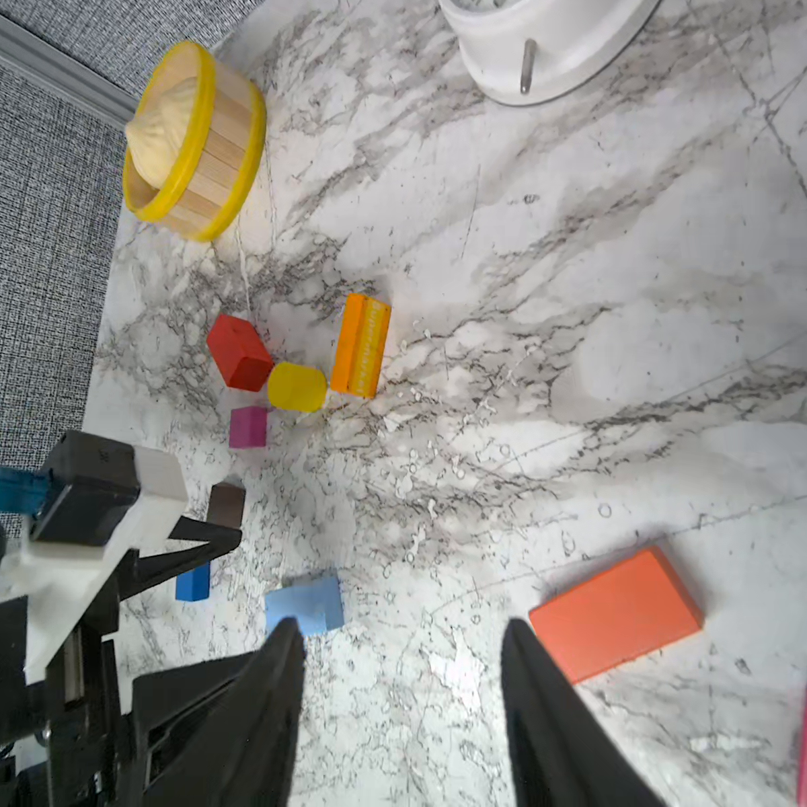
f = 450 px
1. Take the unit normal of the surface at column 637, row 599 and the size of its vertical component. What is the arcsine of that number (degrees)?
89
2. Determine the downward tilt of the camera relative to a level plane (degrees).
51
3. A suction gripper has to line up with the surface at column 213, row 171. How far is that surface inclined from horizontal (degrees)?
88
